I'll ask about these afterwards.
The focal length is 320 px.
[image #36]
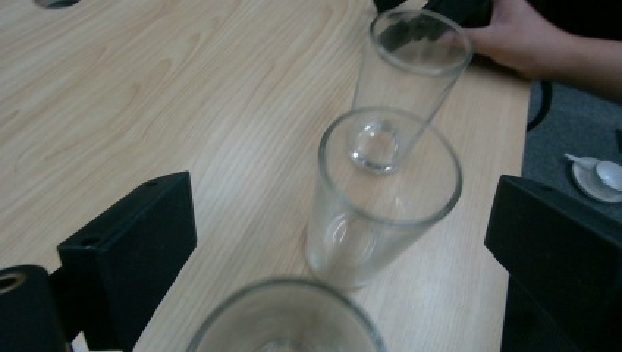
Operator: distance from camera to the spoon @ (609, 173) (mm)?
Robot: 1011 mm
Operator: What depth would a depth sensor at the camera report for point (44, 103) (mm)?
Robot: 275 mm
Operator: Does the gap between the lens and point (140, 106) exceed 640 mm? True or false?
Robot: false
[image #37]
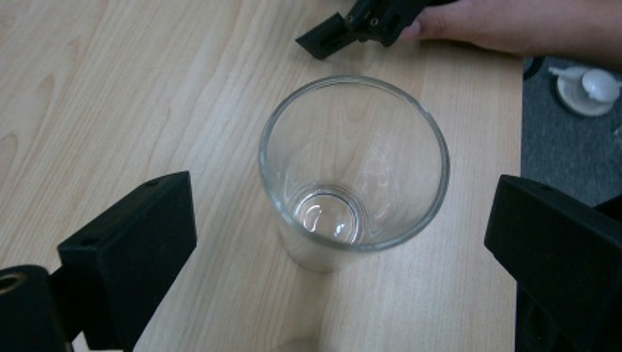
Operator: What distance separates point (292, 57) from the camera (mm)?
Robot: 252 mm
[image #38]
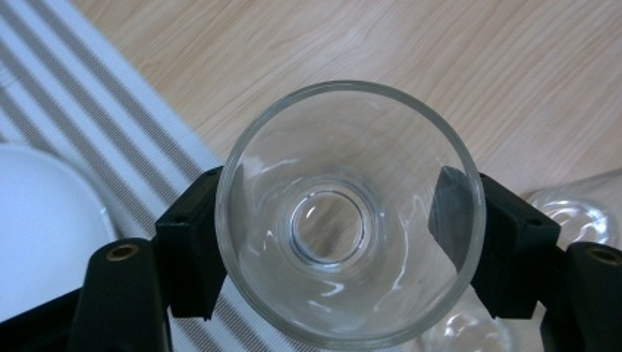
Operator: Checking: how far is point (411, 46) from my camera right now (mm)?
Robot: 238 mm
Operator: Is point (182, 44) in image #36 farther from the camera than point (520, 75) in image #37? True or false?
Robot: true
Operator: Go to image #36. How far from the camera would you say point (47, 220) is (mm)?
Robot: 220 mm
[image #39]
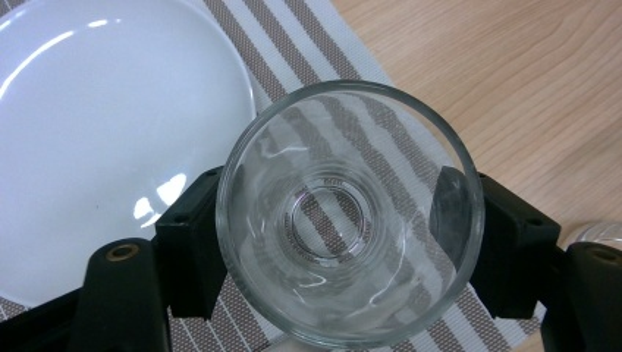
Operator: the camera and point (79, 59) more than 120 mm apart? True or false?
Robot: true
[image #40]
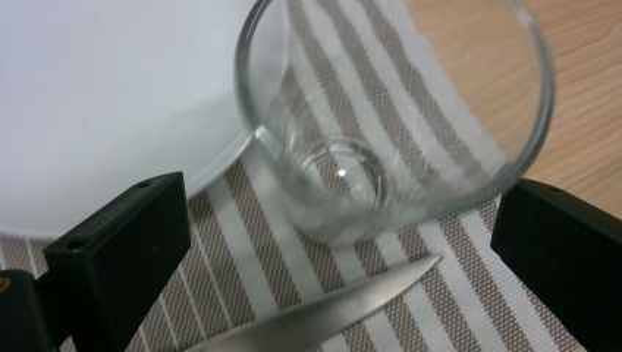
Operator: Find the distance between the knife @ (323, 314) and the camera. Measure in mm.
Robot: 147 mm
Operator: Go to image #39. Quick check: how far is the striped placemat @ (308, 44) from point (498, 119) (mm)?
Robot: 131 mm
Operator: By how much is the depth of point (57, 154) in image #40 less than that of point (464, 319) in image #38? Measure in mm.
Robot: 35 mm
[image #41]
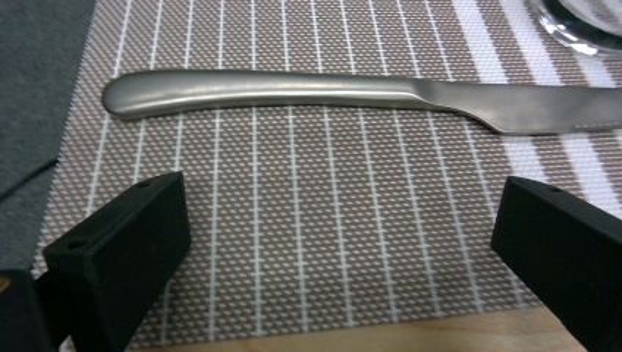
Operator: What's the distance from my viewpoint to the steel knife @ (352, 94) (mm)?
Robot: 114 mm
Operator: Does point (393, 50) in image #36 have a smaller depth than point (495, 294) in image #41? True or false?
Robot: false
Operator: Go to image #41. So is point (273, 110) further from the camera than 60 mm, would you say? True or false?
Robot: true
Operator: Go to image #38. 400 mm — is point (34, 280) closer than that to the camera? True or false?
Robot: true
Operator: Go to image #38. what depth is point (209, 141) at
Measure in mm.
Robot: 232 mm
